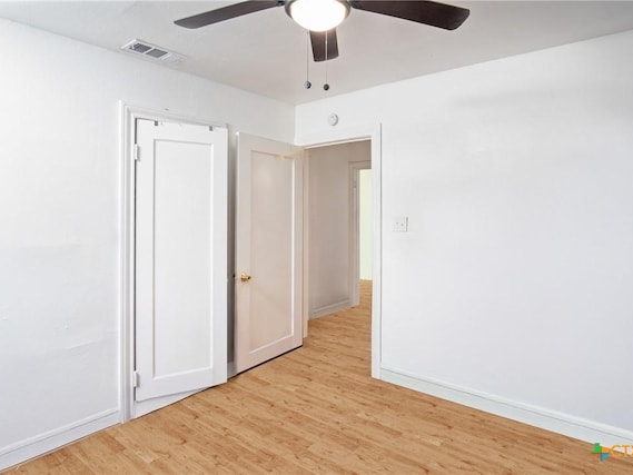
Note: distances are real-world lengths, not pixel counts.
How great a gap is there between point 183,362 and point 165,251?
0.86 meters

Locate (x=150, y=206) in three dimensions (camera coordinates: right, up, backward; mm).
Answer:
(-1182, 222, -2805)

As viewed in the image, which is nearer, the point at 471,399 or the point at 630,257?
the point at 630,257

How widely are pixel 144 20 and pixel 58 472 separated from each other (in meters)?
2.58

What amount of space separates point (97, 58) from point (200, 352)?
2.20 m

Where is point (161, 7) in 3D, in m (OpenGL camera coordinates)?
(-0.82, 1.22, -2.07)

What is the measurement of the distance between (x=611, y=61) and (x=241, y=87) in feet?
8.90

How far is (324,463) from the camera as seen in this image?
2.20 m

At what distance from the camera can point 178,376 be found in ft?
9.75

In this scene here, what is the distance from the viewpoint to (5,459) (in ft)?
7.34

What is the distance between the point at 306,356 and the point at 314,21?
310 cm

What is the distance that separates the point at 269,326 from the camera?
3701mm

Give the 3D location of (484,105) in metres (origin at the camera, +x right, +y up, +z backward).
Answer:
(1.22, 0.96, -2.76)

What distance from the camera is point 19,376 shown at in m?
2.30

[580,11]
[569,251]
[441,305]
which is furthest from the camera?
[441,305]

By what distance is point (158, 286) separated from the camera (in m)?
2.87

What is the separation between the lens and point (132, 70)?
276 cm

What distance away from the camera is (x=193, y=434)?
8.28ft

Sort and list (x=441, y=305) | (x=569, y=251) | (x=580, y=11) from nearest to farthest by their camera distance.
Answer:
1. (x=580, y=11)
2. (x=569, y=251)
3. (x=441, y=305)

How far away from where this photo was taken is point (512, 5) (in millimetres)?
1984

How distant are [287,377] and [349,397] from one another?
0.63m

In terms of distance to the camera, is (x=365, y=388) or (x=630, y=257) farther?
(x=365, y=388)

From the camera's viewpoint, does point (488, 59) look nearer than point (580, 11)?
No
